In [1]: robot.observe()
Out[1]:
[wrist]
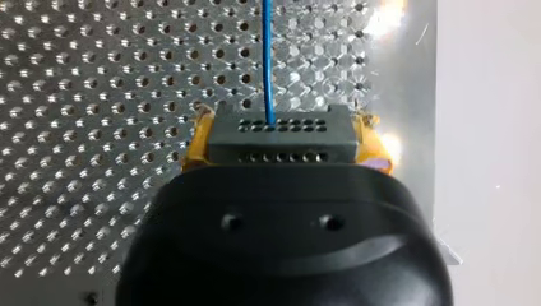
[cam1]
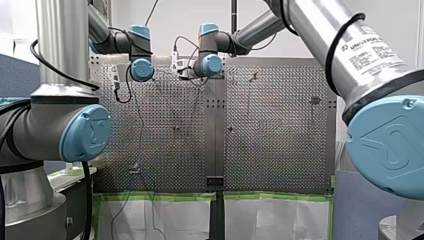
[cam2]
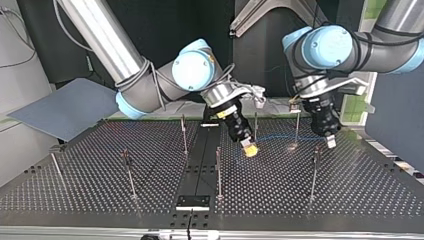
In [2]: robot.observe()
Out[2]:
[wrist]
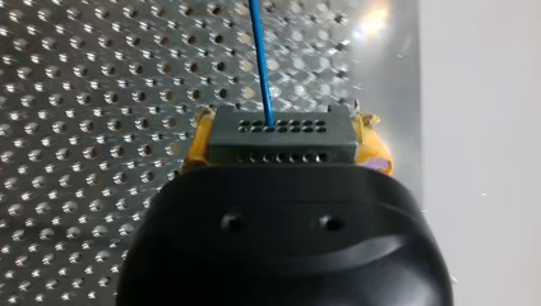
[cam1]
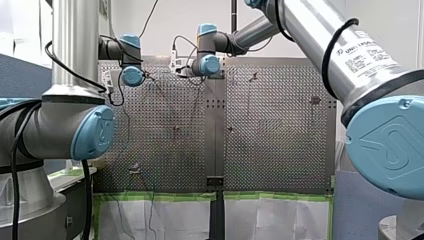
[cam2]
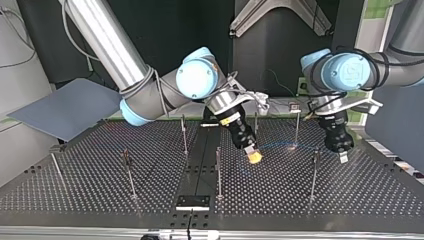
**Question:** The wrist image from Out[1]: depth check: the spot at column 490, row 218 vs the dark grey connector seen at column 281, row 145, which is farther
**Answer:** the spot at column 490, row 218

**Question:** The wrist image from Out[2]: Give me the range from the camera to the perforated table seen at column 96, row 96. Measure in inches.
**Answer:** 11.1 inches

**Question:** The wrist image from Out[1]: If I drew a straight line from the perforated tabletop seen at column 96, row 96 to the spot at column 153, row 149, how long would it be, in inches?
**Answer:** 2.4 inches

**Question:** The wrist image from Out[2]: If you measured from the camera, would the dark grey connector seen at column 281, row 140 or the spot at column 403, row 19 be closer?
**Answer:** the dark grey connector seen at column 281, row 140

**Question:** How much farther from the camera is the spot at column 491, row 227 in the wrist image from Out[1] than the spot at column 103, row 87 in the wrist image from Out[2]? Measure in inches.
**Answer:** 2.0 inches

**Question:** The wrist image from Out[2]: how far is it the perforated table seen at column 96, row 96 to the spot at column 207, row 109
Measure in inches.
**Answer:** 3.2 inches

